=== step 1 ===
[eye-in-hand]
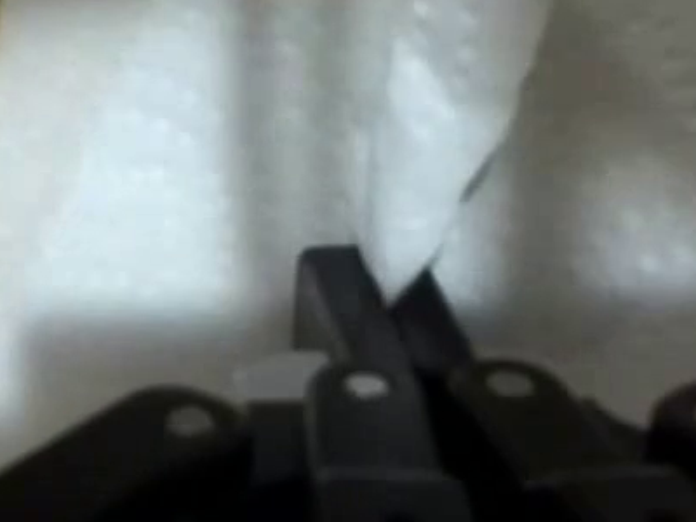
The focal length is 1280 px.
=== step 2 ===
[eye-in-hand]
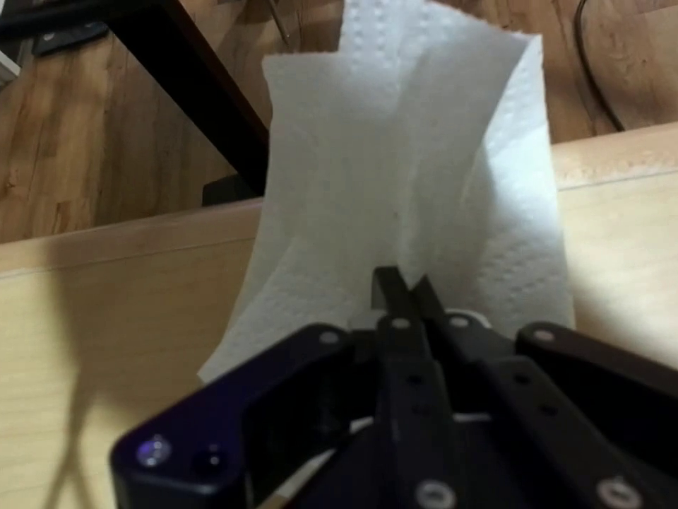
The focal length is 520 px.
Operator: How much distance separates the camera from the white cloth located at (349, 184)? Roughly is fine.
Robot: 7 inches
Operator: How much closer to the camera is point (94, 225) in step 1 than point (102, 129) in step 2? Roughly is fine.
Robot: 48 inches
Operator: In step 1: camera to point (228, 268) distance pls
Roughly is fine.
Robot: 7 inches
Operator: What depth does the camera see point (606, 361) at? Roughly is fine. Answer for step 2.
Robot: 4 inches
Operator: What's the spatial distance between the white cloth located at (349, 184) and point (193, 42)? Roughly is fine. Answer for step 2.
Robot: 23 inches
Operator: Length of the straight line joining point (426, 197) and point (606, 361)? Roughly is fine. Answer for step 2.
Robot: 3 inches
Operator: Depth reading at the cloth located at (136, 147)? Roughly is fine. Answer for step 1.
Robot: 7 inches
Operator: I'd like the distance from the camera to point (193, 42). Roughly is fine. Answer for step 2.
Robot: 27 inches
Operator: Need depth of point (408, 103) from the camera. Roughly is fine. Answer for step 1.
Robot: 7 inches
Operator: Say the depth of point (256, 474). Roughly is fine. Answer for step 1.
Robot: 5 inches
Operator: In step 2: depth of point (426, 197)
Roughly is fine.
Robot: 7 inches
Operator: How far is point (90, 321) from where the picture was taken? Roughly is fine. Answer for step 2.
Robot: 8 inches
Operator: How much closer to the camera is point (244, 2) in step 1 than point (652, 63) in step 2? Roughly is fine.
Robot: 34 inches
